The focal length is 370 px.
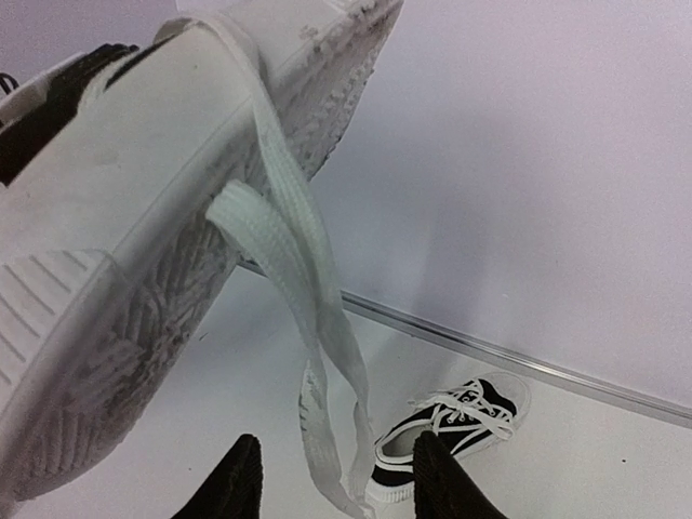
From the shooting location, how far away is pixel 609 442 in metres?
0.363

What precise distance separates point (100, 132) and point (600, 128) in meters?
0.422

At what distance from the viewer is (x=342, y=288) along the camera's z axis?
2.342ft

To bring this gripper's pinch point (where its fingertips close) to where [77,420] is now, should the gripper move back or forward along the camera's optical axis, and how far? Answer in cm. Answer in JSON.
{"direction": "back", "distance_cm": 4.3}

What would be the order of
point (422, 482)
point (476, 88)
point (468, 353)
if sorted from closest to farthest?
point (422, 482) < point (476, 88) < point (468, 353)

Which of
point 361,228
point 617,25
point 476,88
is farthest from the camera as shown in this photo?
point 361,228

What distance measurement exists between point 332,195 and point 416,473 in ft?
1.770

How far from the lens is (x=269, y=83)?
7.1cm

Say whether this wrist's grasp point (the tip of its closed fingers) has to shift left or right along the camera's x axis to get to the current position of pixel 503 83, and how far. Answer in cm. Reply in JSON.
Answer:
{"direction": "right", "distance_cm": 18.0}

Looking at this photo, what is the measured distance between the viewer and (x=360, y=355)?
550mm

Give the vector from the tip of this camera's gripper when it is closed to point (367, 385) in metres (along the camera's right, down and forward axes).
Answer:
(0.038, 0.124, 0.409)

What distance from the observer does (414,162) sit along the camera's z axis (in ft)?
1.570

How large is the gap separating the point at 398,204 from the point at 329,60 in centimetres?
46.0

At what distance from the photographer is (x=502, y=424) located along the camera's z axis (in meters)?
0.377

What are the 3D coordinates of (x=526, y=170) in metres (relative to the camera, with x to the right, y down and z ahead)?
(0.219, -0.105, 0.389)

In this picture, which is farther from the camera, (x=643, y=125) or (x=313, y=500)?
(x=313, y=500)

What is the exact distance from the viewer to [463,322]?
1.878ft

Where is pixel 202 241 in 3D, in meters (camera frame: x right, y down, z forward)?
(-0.026, -0.004, 0.068)

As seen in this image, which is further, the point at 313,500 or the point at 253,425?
the point at 253,425

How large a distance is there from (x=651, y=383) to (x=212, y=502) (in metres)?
0.606

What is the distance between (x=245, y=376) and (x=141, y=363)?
0.526 meters

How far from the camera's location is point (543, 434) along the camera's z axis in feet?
1.316

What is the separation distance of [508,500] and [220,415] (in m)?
0.406

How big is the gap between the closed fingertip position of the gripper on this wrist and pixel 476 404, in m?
0.371

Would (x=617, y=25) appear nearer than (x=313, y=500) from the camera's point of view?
Yes

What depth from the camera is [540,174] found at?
380mm

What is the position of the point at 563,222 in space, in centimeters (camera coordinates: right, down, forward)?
(27.0, -4.6, 38.9)
